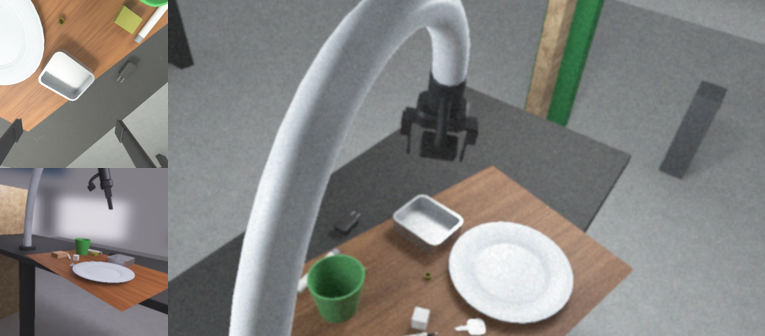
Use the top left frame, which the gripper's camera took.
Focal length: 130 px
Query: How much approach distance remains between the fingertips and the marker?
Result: 0.211 m.
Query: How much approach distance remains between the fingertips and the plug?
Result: 0.239 m.
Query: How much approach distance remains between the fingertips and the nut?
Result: 0.211 m.
